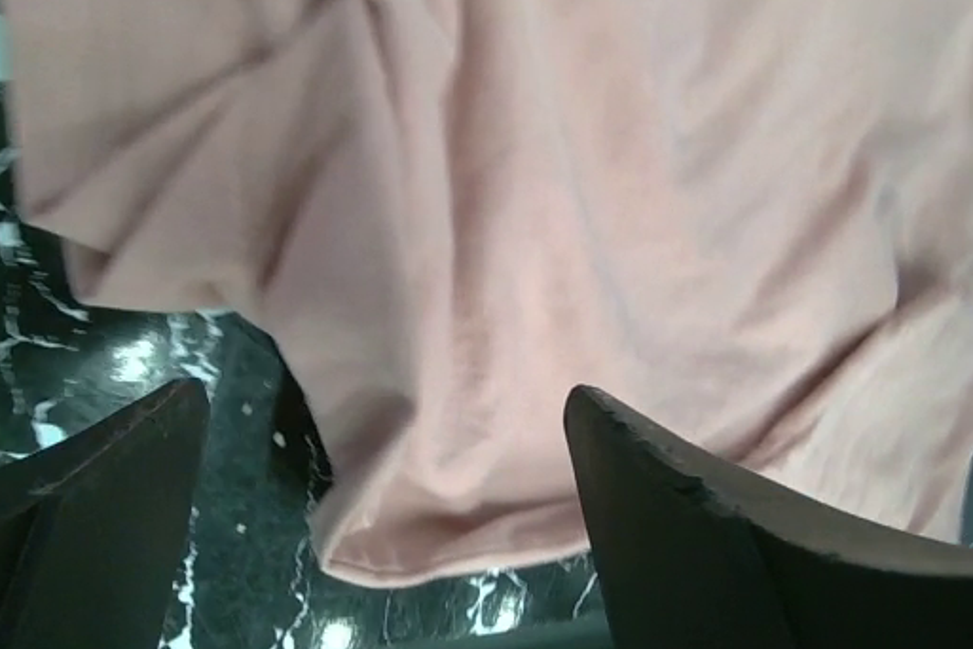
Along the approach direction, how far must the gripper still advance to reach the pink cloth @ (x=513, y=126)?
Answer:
Around 10.5 cm
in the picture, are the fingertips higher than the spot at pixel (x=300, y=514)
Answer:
Yes
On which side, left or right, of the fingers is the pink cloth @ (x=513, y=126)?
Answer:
Right
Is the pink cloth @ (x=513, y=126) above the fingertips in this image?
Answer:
Yes
